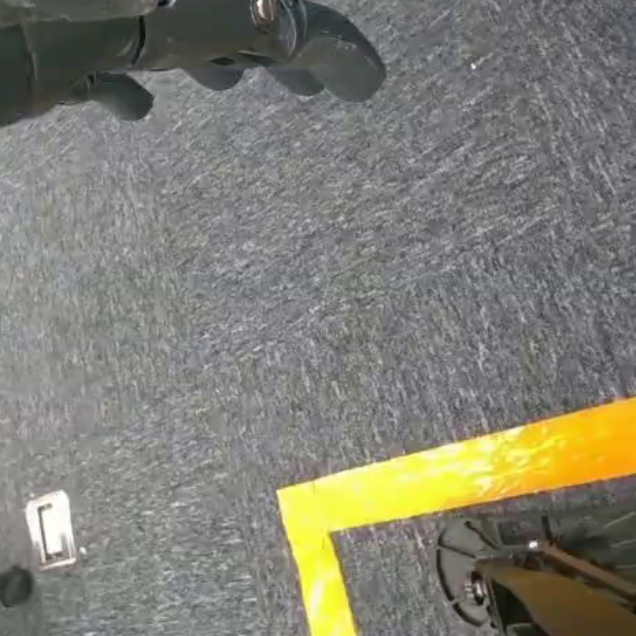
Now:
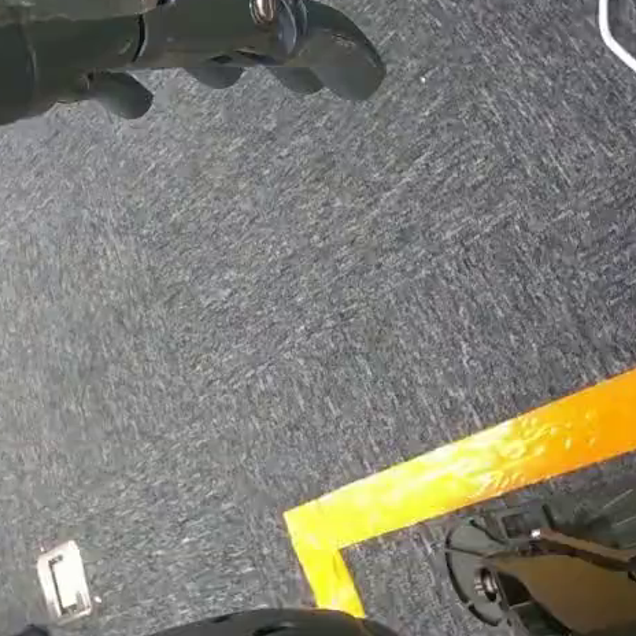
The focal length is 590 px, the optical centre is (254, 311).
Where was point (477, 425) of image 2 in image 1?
[485, 428]
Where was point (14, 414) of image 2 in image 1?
[15, 359]
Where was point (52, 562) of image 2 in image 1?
[41, 509]
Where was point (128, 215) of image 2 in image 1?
[149, 173]
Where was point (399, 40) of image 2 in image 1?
[453, 21]
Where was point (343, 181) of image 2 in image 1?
[376, 163]
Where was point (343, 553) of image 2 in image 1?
[332, 536]
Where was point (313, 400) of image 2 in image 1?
[319, 383]
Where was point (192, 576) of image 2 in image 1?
[179, 539]
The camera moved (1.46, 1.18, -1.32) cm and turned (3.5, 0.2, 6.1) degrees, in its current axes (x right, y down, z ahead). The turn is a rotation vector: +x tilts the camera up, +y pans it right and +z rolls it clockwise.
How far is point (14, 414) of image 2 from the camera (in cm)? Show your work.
Match in image 1: (15, 359)
Lens distortion: small
Corrected for the turn = (15, 359) rotated by (-3.5, -0.2, -6.1) degrees = (19, 421)
Disparity in y = 421 − 414 = 7 px, too small to triangulate
Depth by eye ≈ 110.5 cm
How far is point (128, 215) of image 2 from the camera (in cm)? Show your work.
Match in image 1: (149, 173)
Lens distortion: small
Corrected for the turn = (149, 173) rotated by (-3.5, -0.2, -6.1) degrees = (136, 222)
Disparity in x = 136 − 128 = 8 px, too small to triangulate
Depth by eye ≈ 89.7 cm
